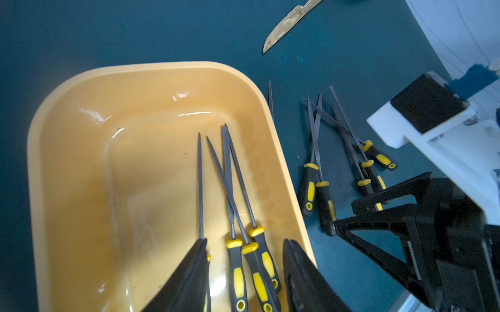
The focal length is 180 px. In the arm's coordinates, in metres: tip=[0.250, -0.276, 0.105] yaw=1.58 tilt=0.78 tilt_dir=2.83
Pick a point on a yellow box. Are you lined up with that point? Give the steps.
Yellow box: at (118, 122)
Spot straight below the gripper: (221, 228)
Gap right in the image ≈ -0.104 m
Gap up in the image ≈ 0.095 m
Image right, in the arm's axes = (cos(yaw), sin(yaw)) = (cos(1.58), sin(1.58)) = (-0.009, 1.000)
Image up, in the arm's axes = (-sin(yaw), cos(yaw)) = (-1.000, -0.009)
Move = gap right × image right + gap up × image up = -0.104 × (-0.009, 1.000) + 0.095 × (-1.000, -0.009) = (-0.094, -0.105) m
Goal = tip + move = (0.250, -0.276) + (-0.094, -0.105) = (0.156, -0.381) m
Distance to move = √((-0.094)² + (-0.105)²) = 0.141 m
Lined up (within 0.02 m)? 0.141 ≥ 0.02, so no
